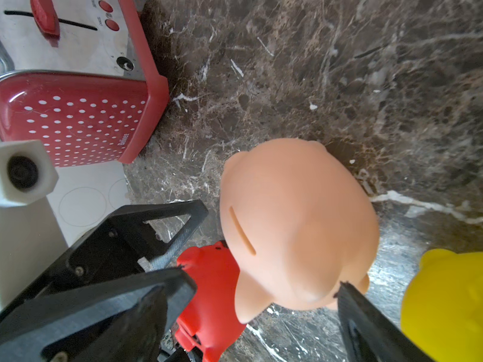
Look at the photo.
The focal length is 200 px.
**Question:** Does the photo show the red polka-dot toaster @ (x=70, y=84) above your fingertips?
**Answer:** yes

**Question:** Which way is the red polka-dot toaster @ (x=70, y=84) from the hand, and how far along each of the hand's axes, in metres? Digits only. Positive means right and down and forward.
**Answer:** -0.212, -0.075, 0.191

